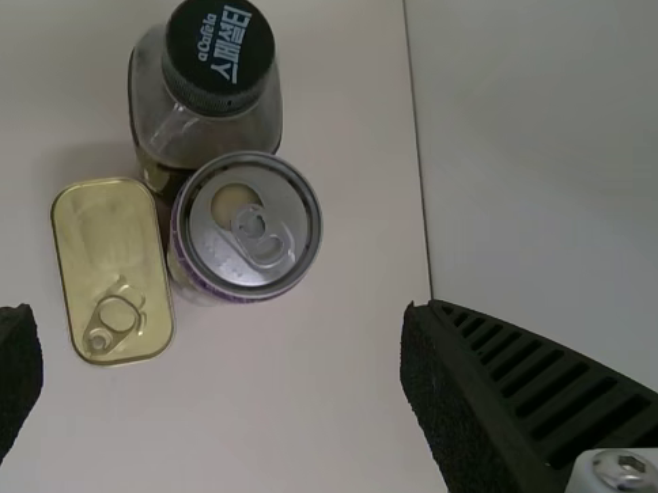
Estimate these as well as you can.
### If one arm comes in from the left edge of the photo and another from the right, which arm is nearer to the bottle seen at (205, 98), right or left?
Left.

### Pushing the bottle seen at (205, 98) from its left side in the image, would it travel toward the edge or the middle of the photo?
The middle.

